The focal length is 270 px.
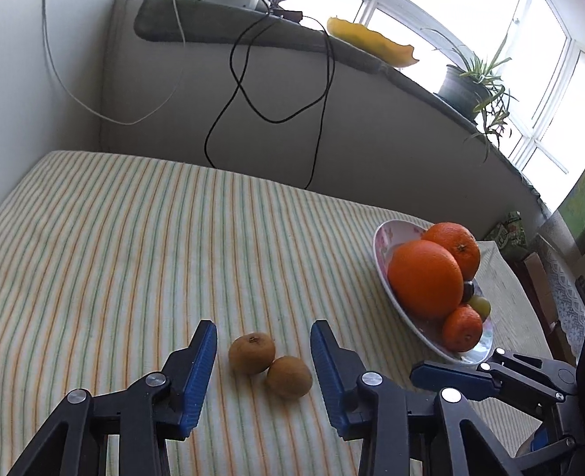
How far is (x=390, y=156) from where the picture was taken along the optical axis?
1.808 feet

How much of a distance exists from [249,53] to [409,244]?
36.4cm

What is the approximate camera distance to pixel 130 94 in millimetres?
354

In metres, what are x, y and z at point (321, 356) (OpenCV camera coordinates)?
(0.011, 0.044, 0.095)

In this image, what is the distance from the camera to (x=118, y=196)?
204 mm

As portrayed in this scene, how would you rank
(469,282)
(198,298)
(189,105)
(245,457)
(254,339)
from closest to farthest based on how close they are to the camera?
(245,457) → (254,339) → (198,298) → (469,282) → (189,105)

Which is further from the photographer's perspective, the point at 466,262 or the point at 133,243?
the point at 466,262

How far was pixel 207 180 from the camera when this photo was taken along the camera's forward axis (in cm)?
26.4

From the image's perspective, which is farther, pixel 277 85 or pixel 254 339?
pixel 277 85

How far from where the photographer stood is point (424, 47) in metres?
0.992

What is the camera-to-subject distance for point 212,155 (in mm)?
475

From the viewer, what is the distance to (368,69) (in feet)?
1.339

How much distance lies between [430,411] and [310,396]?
0.105 metres

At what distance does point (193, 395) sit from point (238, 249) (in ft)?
0.496

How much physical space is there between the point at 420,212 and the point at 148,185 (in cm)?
67.1

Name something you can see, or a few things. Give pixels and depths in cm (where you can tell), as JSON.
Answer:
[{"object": "plate", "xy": [385, 238], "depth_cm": 26.8}, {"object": "yellow dish", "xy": [372, 42], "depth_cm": 40.6}, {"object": "striped tablecloth", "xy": [136, 251], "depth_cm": 17.5}, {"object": "potted plant", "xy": [474, 82]}]

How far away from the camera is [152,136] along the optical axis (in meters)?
0.416

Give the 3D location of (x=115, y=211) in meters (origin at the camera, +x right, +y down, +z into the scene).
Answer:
(-0.145, -0.025, 0.192)
